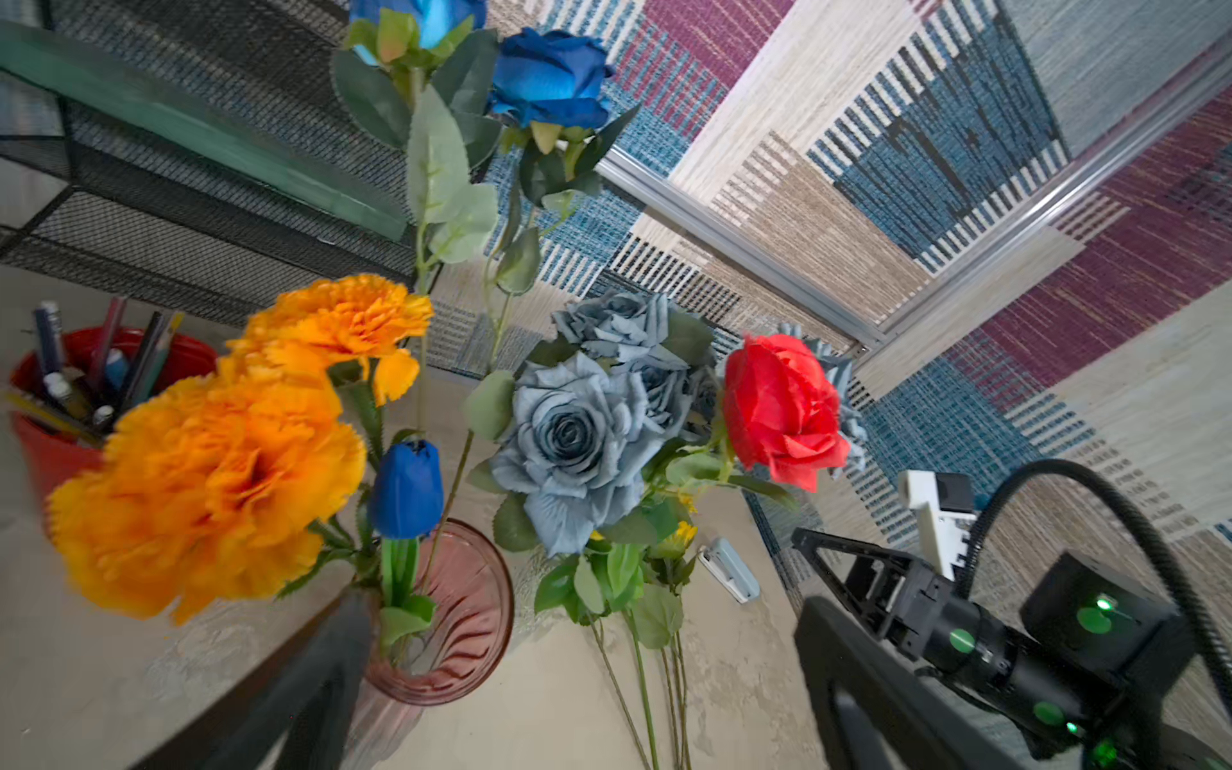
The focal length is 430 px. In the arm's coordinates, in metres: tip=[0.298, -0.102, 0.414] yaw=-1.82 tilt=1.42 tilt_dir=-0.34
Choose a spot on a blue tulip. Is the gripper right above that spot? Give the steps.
Blue tulip: pixel (406, 489)
Spot straight below the gripper: below the picture
Offset right in the picture ≈ -0.042 m
Offset up in the picture ≈ 0.075 m
Picture right, in the arm's axes = (cos(yaw), sin(yaw)) = (cos(-1.82), sin(-1.82)) = (-0.247, -0.969)
Picture up, in the arm's axes = (-sin(yaw), cos(yaw)) = (0.969, -0.247)
Move = offset right × picture right + offset up × picture up = -0.042 × (-0.247, -0.969) + 0.075 × (0.969, -0.247) = (0.083, 0.022) m
New position = tip + move = (0.298, -0.102) + (0.083, 0.022) = (0.381, -0.080) m
Length of the move = √(0.083² + 0.022²) = 0.086 m
Lined up (within 0.02 m)? 0.086 ≥ 0.02, so no
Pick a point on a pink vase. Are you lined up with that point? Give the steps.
Pink vase: pixel (453, 620)
Spot straight below the gripper: below the picture
Offset right in the picture ≈ 0.027 m
Offset up in the picture ≈ 0.093 m
Picture right, in the arm's axes = (cos(yaw), sin(yaw)) = (cos(-1.82), sin(-1.82)) = (-0.247, -0.969)
Picture up, in the arm's axes = (-sin(yaw), cos(yaw)) = (0.969, -0.247)
Move = offset right × picture right + offset up × picture up = 0.027 × (-0.247, -0.969) + 0.093 × (0.969, -0.247) = (0.083, -0.049) m
New position = tip + move = (0.298, -0.102) + (0.083, -0.049) = (0.381, -0.151) m
Length of the move = √(0.083² + (-0.049)²) = 0.096 m
Lined up (within 0.02 m)? 0.096 ≥ 0.02, so no
